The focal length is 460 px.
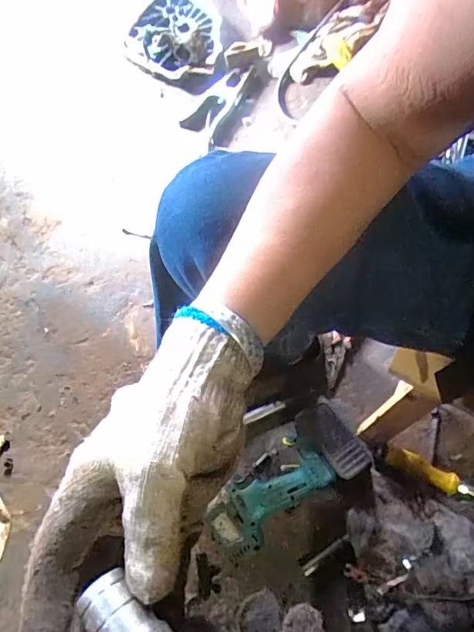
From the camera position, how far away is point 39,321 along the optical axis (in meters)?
0.80

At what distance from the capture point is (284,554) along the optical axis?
651mm

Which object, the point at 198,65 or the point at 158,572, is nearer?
the point at 158,572

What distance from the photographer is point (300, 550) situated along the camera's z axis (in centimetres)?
65.2

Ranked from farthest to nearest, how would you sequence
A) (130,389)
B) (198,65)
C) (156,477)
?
(198,65) > (130,389) > (156,477)

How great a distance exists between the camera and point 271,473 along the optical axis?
2.264 feet

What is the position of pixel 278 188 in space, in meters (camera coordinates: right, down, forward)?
(0.026, -0.078, 0.284)

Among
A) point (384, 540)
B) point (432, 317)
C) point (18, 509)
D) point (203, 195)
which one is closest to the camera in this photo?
point (203, 195)

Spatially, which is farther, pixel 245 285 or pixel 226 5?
pixel 226 5

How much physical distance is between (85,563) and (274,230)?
207mm

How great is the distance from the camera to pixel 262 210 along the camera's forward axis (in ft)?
0.94

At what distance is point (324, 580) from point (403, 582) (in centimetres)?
10.4

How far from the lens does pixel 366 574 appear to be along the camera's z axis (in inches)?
24.21

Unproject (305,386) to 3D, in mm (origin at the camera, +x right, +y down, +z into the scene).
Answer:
(107, 112, 732)

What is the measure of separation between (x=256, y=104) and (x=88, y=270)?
17.59 inches

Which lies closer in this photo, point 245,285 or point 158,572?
point 158,572

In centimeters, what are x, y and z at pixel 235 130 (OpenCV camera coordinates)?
(-0.4, -35.7, 89.2)

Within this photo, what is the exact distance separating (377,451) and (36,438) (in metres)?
0.52

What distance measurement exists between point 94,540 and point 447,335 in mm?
326

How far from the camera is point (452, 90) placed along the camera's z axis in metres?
0.23

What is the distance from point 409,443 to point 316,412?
0.557 ft

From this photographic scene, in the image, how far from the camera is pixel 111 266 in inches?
32.44

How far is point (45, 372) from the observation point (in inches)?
30.10
